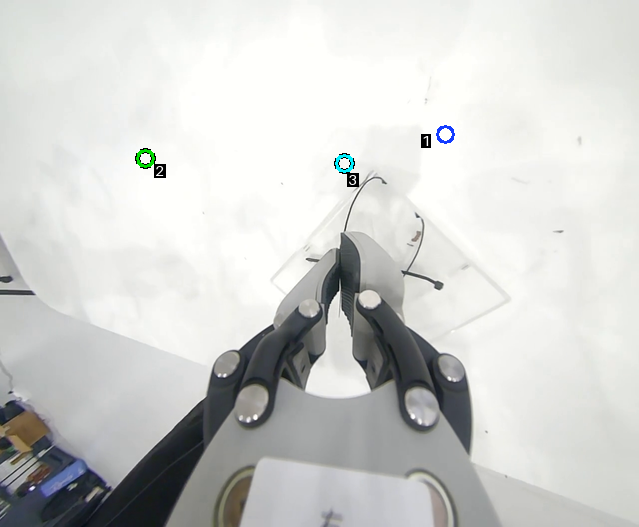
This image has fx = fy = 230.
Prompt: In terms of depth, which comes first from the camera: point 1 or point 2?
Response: Point 1.

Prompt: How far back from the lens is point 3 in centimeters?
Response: 14.2 centimetres.

